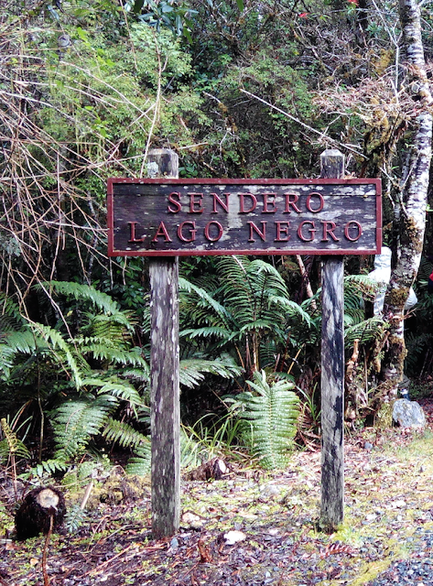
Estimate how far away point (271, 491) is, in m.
4.01
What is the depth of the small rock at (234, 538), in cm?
323.6
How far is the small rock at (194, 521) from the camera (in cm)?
350.9
